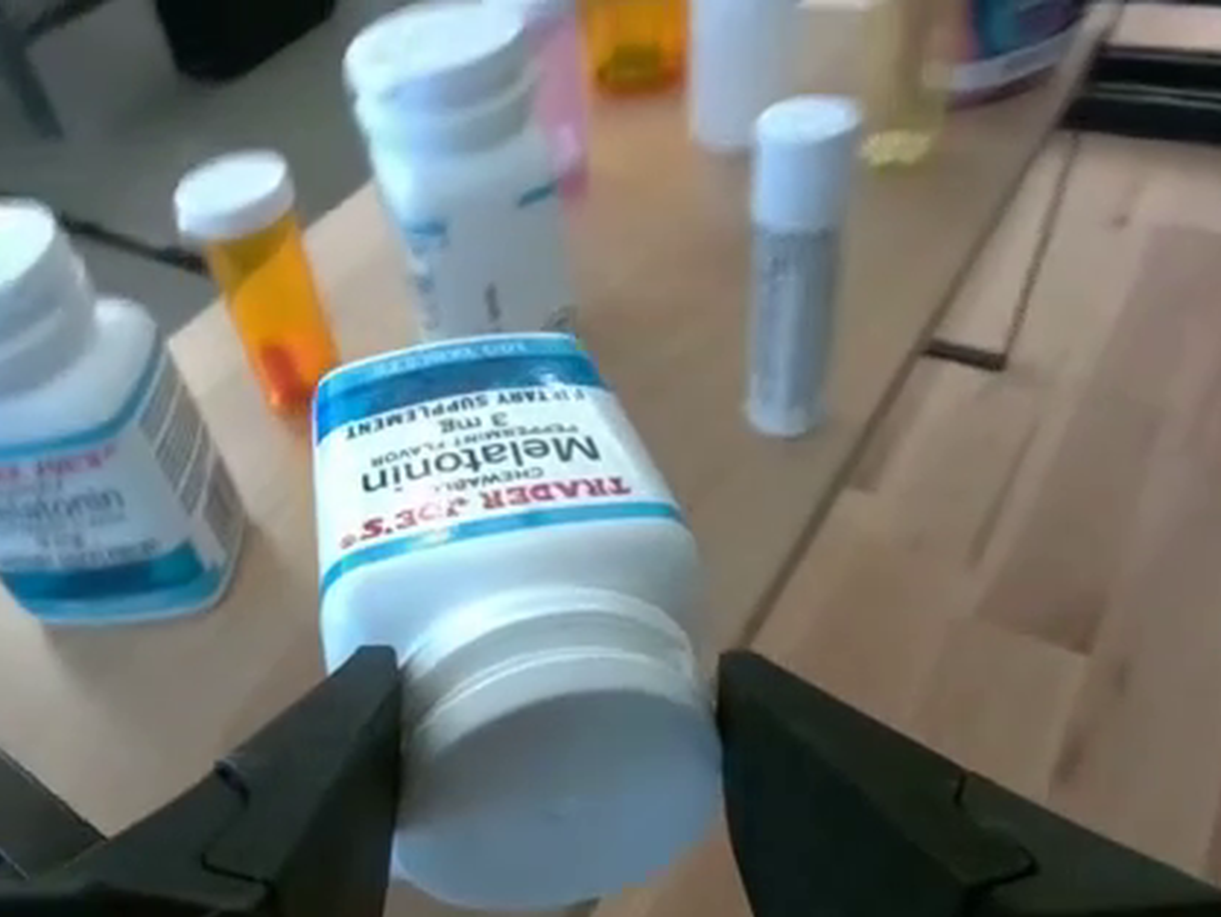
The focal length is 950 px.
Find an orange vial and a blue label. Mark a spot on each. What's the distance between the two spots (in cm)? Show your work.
Orange vial: at (258, 264), depth ≈ 22.1 cm
Blue label: at (480, 480), depth ≈ 11.7 cm
Difference in the image plane ≈ 7.7 cm
Depth difference = 22.1 − 11.7 = 10.4 cm
Distance = √(difference in the image plane² + depth difference²) = √(7.7² + 10.4²) = 12.9 cm
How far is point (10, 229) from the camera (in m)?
0.168
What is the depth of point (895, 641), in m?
0.347
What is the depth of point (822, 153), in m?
0.174
